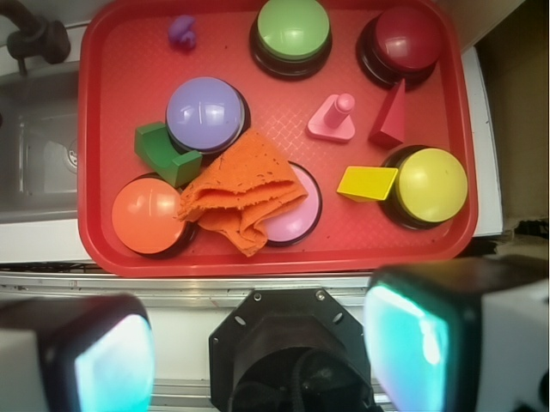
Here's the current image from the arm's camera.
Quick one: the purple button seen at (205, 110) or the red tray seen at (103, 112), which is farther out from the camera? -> the red tray
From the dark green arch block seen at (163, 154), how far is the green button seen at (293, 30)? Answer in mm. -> 177 mm
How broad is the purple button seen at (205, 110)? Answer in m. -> 0.075 m
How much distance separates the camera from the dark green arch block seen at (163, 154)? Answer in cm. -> 27.6 cm
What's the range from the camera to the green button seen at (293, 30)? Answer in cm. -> 27.3 cm
